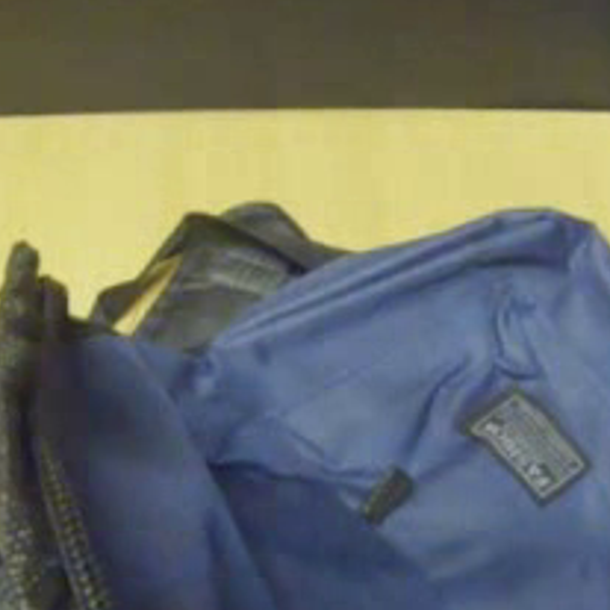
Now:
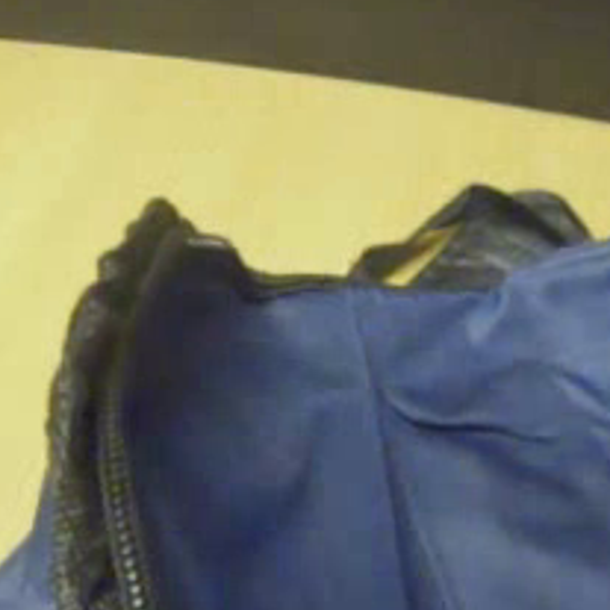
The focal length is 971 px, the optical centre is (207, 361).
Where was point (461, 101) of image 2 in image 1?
[195, 115]
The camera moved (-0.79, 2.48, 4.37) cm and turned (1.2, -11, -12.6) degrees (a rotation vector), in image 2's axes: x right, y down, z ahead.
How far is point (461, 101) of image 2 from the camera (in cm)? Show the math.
Same point in image 1: (195, 115)
Lens distortion: too large to triangulate
Estimated depth ≈ 52.3 cm
